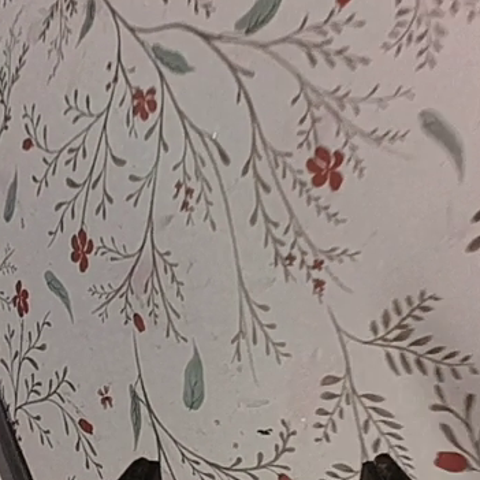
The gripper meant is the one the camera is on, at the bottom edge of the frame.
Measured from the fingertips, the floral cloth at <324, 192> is 3.5 inches away.
